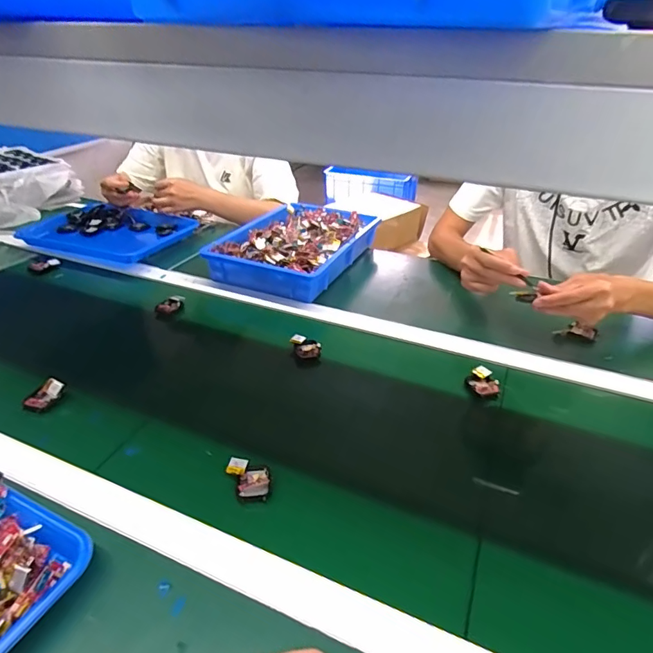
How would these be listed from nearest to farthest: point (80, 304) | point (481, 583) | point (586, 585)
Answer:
point (586, 585) < point (481, 583) < point (80, 304)

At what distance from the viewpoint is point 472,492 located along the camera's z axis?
973mm

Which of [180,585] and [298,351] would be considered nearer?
[180,585]

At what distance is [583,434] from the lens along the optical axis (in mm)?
932

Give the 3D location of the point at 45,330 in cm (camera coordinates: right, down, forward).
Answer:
(-44.8, 0.7, 73.2)

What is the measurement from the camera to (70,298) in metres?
0.74

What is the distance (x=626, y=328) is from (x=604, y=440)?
0.795ft

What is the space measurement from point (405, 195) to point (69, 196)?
186.7 centimetres

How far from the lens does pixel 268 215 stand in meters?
1.00

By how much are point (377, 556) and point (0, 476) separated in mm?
425

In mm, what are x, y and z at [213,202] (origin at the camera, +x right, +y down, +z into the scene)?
(-262, -288, 1061)

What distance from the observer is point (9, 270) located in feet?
3.90

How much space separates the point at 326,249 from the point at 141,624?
653mm

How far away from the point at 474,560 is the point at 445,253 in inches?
21.72

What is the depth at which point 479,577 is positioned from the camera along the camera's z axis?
0.54 metres

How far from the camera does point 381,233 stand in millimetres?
2279

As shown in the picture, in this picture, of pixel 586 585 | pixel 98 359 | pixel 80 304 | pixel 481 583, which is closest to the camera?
pixel 586 585

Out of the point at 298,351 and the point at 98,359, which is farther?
the point at 98,359

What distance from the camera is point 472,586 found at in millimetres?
537

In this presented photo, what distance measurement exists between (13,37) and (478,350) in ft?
2.16

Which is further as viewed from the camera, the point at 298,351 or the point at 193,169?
the point at 193,169

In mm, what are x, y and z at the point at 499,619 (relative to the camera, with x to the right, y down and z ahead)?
(194, 330, 517)

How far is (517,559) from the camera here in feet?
1.74
